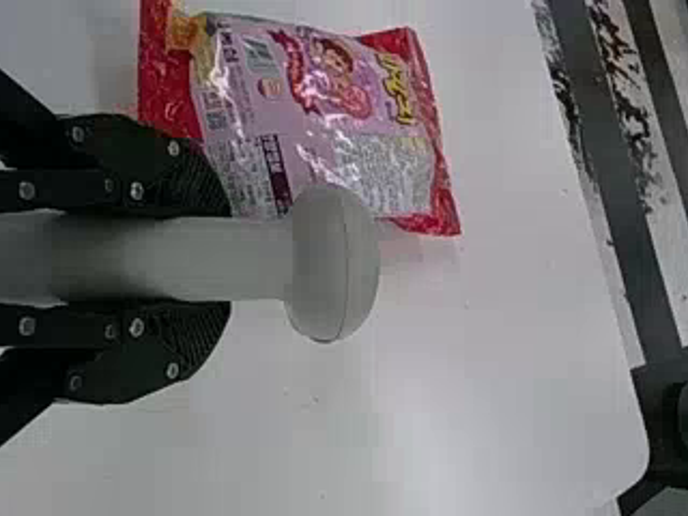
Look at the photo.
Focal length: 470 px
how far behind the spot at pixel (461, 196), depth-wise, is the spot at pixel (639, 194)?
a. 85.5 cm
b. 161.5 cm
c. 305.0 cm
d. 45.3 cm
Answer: b. 161.5 cm
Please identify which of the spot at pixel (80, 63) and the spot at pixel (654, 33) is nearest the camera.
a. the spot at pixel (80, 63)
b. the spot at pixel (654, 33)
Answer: a. the spot at pixel (80, 63)
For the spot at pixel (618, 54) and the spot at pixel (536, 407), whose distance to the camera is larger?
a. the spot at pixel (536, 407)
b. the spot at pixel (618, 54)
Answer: b. the spot at pixel (618, 54)
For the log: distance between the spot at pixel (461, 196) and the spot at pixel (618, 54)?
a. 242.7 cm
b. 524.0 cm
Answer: a. 242.7 cm
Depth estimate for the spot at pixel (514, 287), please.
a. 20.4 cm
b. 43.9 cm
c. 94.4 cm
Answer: b. 43.9 cm
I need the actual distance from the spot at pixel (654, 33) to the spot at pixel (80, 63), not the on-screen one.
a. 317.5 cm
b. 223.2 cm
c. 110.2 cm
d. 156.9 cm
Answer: a. 317.5 cm
